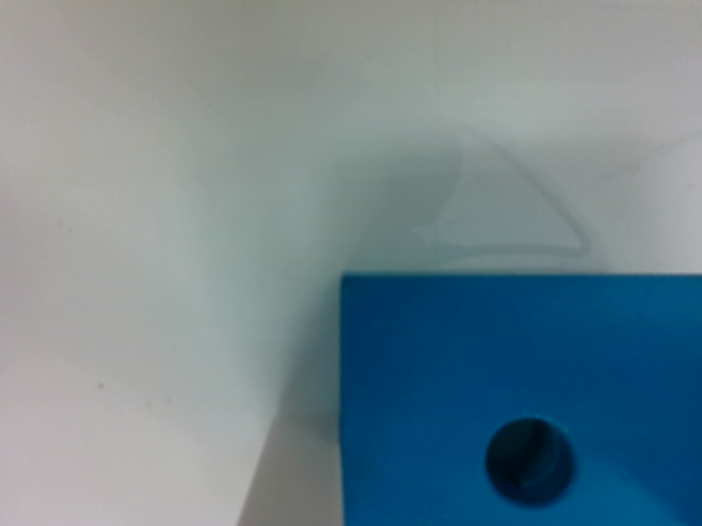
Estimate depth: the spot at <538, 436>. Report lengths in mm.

137

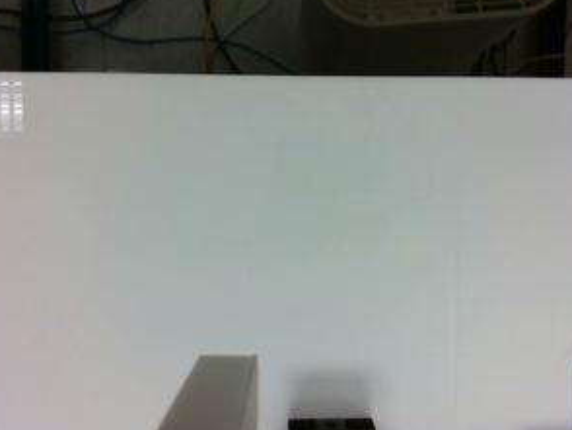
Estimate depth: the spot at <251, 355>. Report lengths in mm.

400

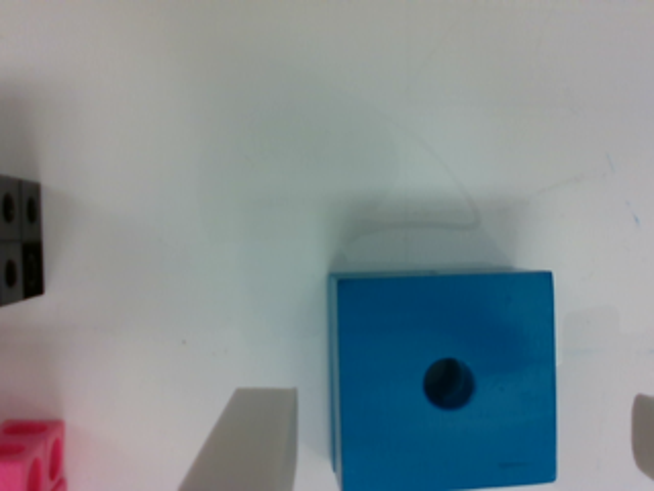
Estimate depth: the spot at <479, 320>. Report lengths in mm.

201

